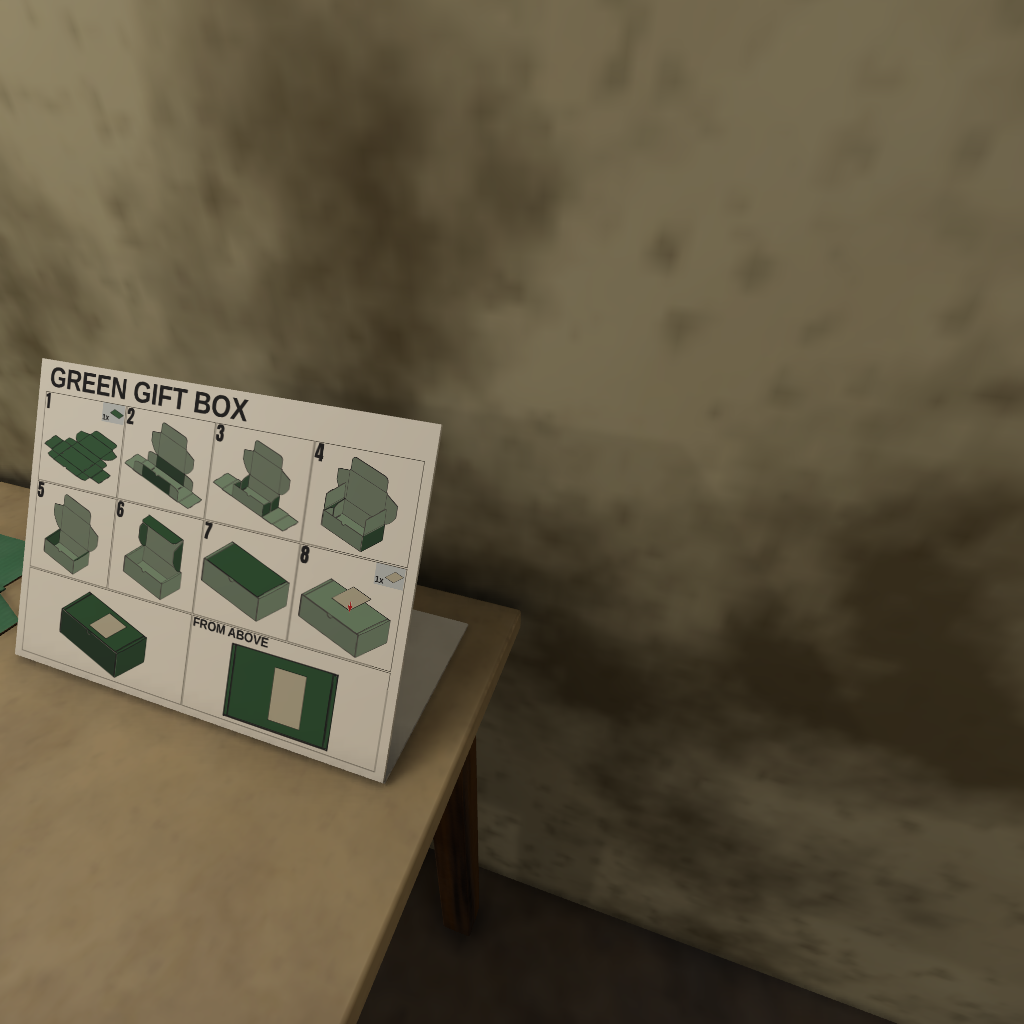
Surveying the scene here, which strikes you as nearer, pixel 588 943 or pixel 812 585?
pixel 812 585

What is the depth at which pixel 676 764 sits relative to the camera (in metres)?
0.714

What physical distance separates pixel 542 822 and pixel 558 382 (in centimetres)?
78.6

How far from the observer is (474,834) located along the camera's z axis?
833 mm

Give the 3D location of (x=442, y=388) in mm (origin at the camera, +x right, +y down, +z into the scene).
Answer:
(-68, -121, 515)

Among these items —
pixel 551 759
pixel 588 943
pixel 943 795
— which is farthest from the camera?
pixel 588 943

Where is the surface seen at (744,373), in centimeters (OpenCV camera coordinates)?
(18.8, -11.2, 42.4)

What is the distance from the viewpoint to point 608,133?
367mm

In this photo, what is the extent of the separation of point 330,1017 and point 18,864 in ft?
0.866

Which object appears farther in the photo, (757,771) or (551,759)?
(551,759)

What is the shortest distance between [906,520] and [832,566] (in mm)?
71

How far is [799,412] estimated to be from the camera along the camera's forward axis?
427 mm

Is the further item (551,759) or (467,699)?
(551,759)

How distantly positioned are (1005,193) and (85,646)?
813mm

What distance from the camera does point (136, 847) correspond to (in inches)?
15.64

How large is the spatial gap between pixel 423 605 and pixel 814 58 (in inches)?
22.25

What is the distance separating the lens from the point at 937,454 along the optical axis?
0.412 m

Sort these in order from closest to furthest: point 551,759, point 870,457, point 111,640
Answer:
point 870,457 < point 111,640 < point 551,759

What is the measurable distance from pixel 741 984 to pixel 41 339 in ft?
4.872

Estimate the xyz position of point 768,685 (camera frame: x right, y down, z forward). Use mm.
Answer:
(288, 195, 590)

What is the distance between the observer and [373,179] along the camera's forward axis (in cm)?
43.1

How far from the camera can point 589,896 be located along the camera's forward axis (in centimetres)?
100.6

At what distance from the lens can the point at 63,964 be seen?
34.0 cm
